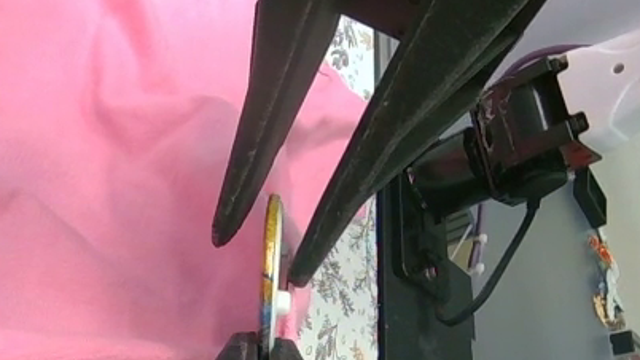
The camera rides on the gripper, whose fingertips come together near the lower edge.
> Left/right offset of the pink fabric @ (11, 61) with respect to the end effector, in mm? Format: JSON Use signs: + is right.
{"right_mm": -120}
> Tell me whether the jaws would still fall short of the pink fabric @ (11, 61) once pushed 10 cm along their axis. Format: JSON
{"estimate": true}
